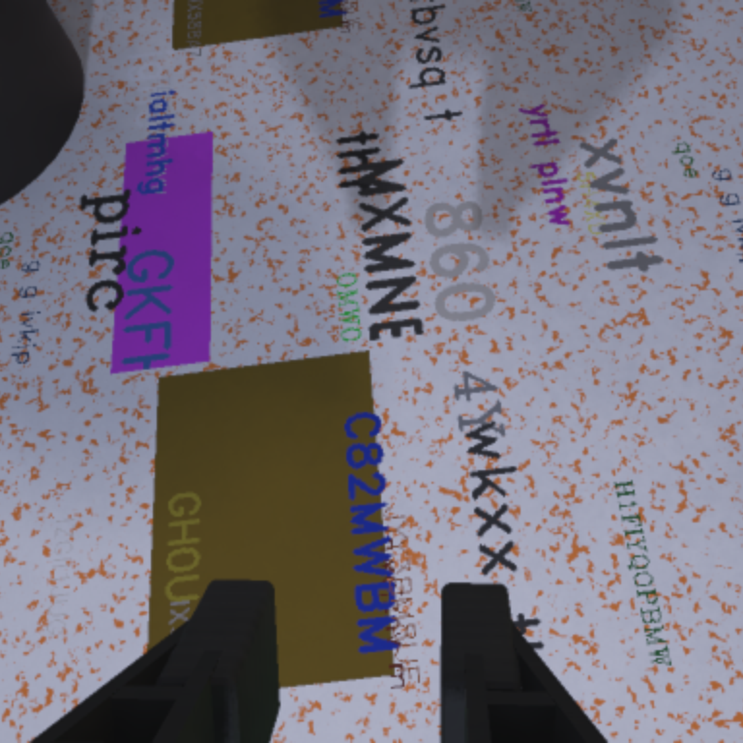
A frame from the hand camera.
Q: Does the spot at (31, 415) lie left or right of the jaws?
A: left
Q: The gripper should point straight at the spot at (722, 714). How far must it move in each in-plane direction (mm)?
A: right 66, down 48
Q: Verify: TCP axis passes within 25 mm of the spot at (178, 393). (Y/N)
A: N
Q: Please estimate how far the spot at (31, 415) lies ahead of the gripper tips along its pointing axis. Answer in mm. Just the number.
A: 101
